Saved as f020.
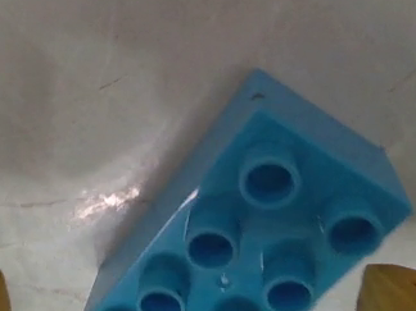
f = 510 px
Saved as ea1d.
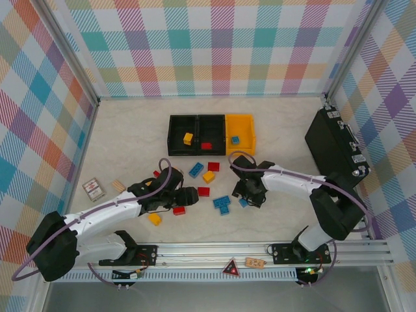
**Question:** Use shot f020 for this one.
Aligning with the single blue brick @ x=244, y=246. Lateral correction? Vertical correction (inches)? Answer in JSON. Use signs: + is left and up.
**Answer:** {"left_in": -0.4, "up_in": 0.5}

